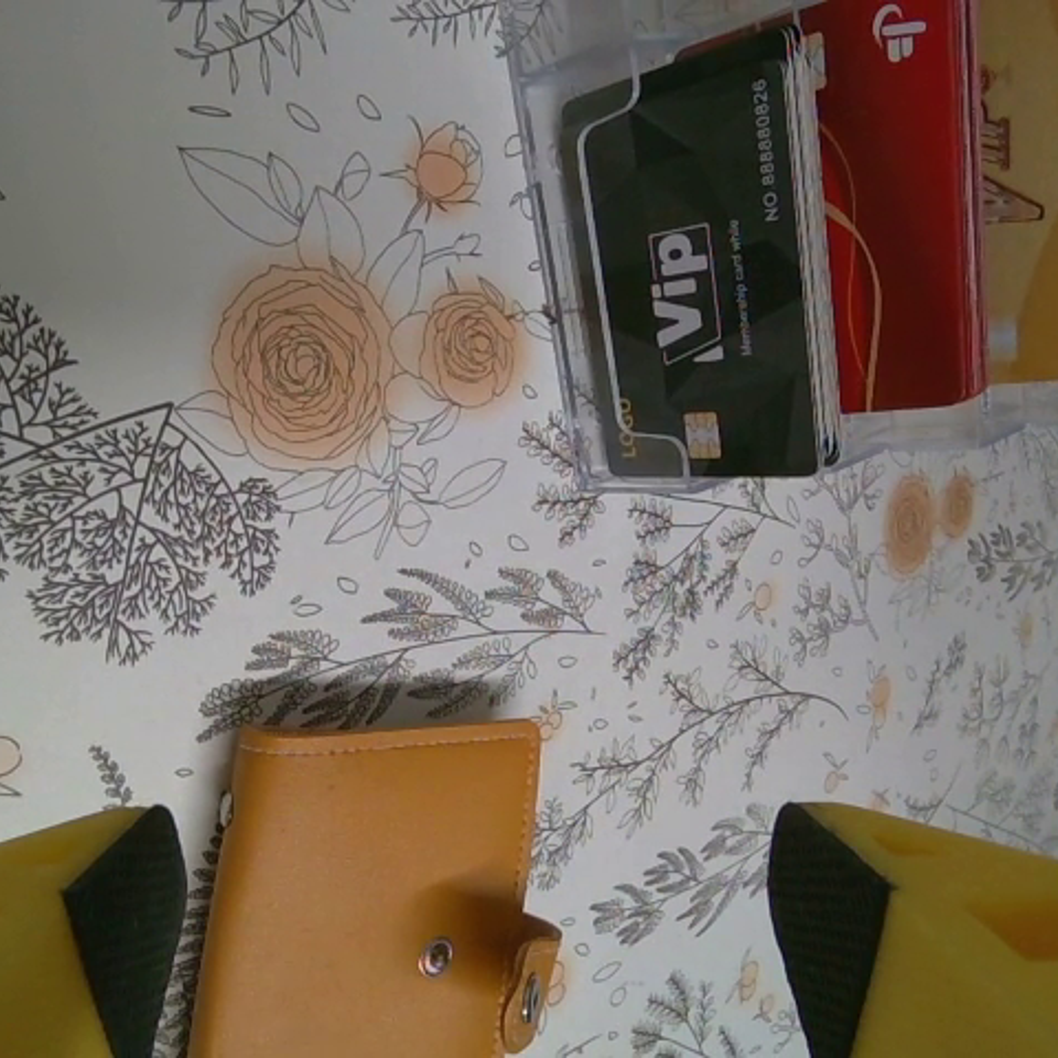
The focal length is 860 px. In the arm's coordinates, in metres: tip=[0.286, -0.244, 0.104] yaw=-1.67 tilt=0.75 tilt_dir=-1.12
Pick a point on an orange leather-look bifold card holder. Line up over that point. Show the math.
Orange leather-look bifold card holder: at (371, 931)
Going straight down, the gripper lands at: (183, 680)
Offset right in the image ≈ 0.033 m
Offset up in the image ≈ -0.057 m
Image right, in the arm's axes = (cos(yaw), sin(yaw)) = (cos(-1.67), sin(-1.67)) = (-0.099, -0.995)
Image up, in the arm's axes = (-sin(yaw), cos(yaw)) = (0.995, -0.099)
Move = offset right × image right + offset up × image up = 0.033 × (-0.099, -0.995) + (-0.057) × (0.995, -0.099) = (-0.060, -0.027) m
Target = tip + move = (0.286, -0.244) + (-0.060, -0.027) = (0.226, -0.271) m
Length of the move = √((-0.060)² + (-0.027)²) = 0.066 m
Lined up before the move (within 0.02 m)? 0.066 ≥ 0.02, so no
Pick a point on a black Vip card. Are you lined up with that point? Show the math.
Black Vip card: at (688, 263)
Going straight down, the gripper lands at: (183, 680)
Offset right in the image ≈ 0.105 m
Offset up in the image ≈ 0.085 m
Image right, in the arm's axes = (cos(yaw), sin(yaw)) = (cos(-1.67), sin(-1.67)) = (-0.099, -0.995)
Image up, in the arm's axes = (-sin(yaw), cos(yaw)) = (0.995, -0.099)
Move = offset right × image right + offset up × image up = 0.105 × (-0.099, -0.995) + 0.085 × (0.995, -0.099) = (0.074, -0.113) m
Target = tip + move = (0.286, -0.244) + (0.074, -0.113) = (0.360, -0.357) m
Length of the move = √(0.074² + (-0.113)²) = 0.135 m
Lined up (within 0.02 m)? 0.135 ≥ 0.02, so no
